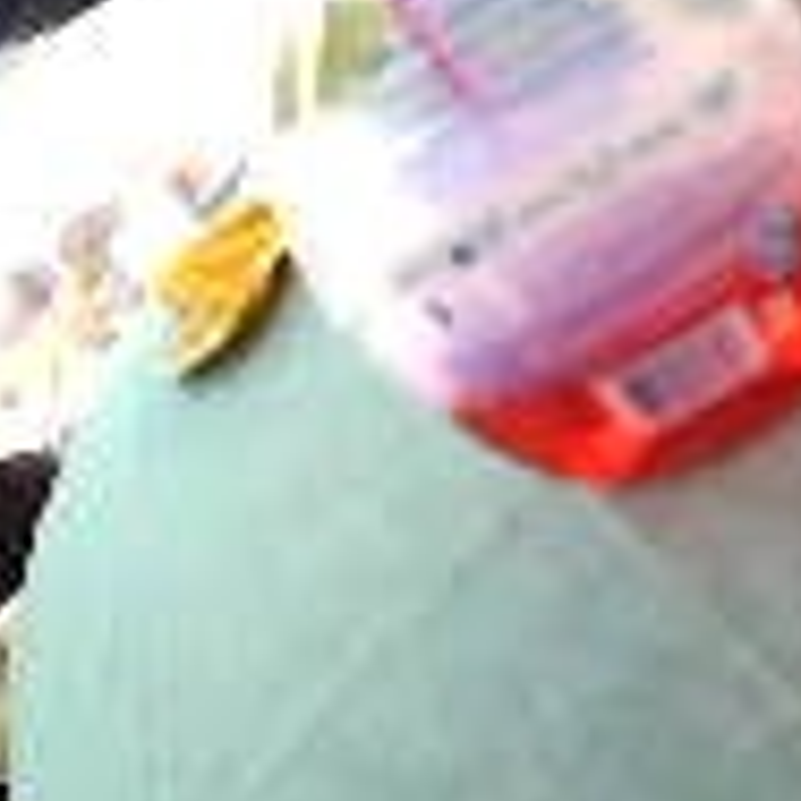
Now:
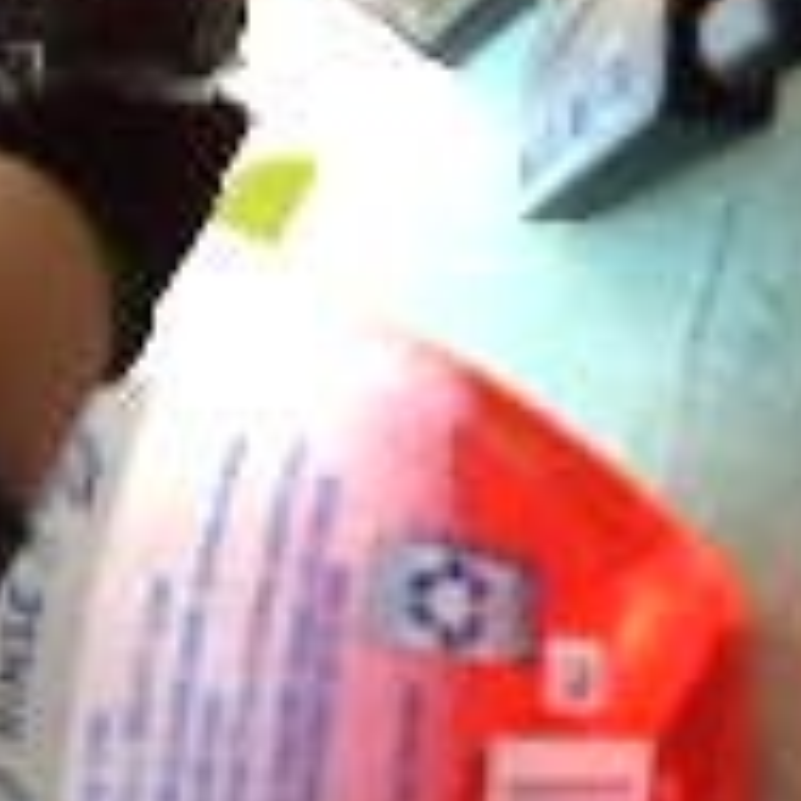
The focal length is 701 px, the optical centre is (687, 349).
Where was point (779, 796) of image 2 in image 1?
out of view
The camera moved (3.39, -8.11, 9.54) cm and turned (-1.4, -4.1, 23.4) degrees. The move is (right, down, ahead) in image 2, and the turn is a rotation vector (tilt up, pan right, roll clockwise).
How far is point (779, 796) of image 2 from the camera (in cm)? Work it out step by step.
Same point in image 1: out of view, so can't triangulate
Depth by eye ≈ 7.4 cm
